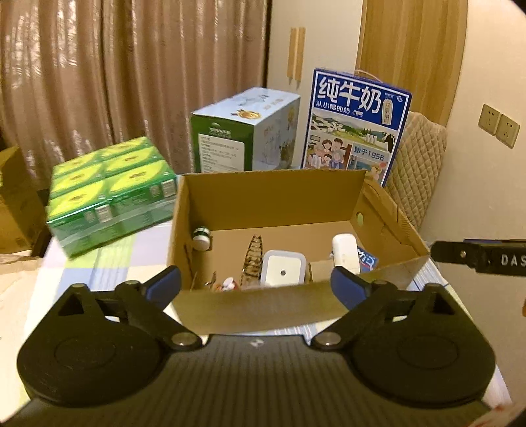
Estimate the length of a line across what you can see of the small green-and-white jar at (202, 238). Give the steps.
True span ≈ 4.2 cm
Opposite edges: (202, 227), (202, 251)
Apparent span = 251 − 227 = 24 px
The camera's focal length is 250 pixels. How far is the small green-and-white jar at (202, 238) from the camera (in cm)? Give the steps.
Depth = focal length × true span ÷ apparent span = 250 × 4.2 ÷ 24 = 43.8 cm
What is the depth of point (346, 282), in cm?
11.4
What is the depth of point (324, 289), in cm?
25.1
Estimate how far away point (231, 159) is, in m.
0.417
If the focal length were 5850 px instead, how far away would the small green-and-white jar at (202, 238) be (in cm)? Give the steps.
Depth = focal length × true span ÷ apparent span = 5850 × 4.2 ÷ 24 = 1023.8 cm
